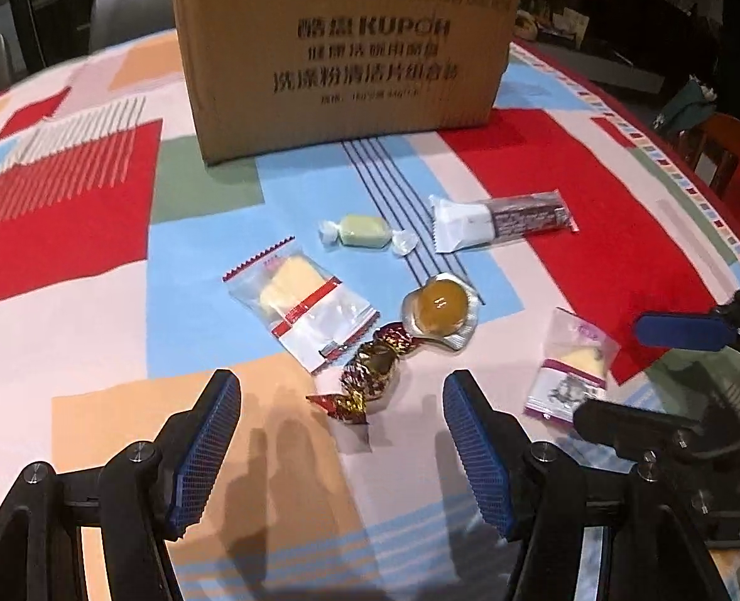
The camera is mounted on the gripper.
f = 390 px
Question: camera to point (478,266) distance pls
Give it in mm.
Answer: 204

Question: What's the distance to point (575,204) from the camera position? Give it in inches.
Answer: 9.9

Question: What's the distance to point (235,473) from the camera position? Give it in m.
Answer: 0.131

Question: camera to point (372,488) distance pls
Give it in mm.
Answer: 135

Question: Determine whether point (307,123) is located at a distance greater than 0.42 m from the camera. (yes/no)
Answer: No

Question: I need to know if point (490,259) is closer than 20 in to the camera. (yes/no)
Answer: Yes

